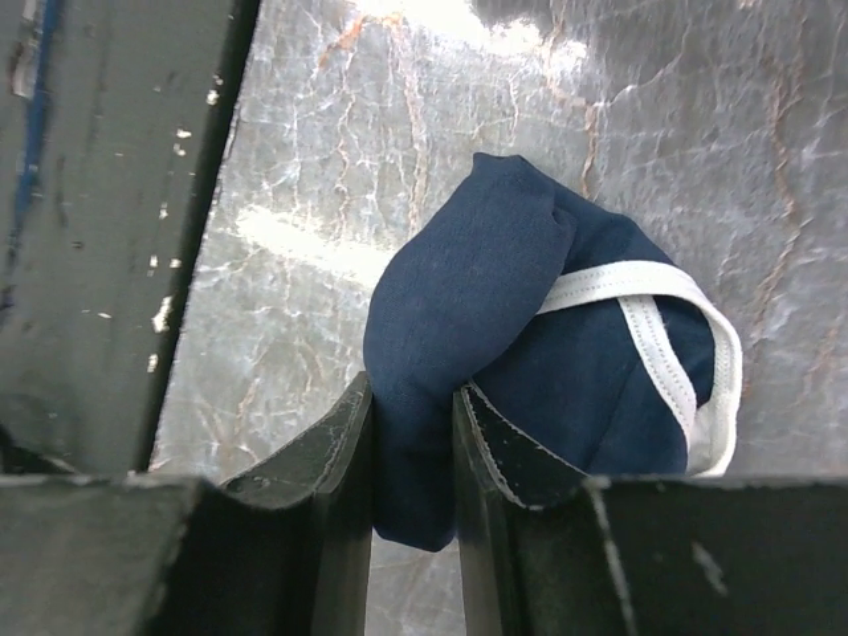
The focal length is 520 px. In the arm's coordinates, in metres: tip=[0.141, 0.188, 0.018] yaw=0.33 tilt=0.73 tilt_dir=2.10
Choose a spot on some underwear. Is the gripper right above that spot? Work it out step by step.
Underwear: at (557, 331)
Where the gripper would land: (414, 391)
Error right in the image ~ 0.039 m
Error up in the image ~ 0.018 m
Image right, in the arm's axes = (cos(yaw), sin(yaw)) = (cos(0.33), sin(0.33)) = (0.946, 0.324)
Image up, in the arm's axes = (-sin(yaw), cos(yaw)) = (-0.324, 0.946)
Move = error right * image right + error up * image up = 0.039 * (0.946, 0.324) + 0.018 * (-0.324, 0.946) = (0.031, 0.030) m
Goal = tip + move = (0.141, 0.188) + (0.031, 0.030) = (0.172, 0.218) m
Distance to move = sqrt(0.031**2 + 0.030**2) = 0.043 m
Lined up (within 0.02 m)? 0.043 >= 0.02, so no
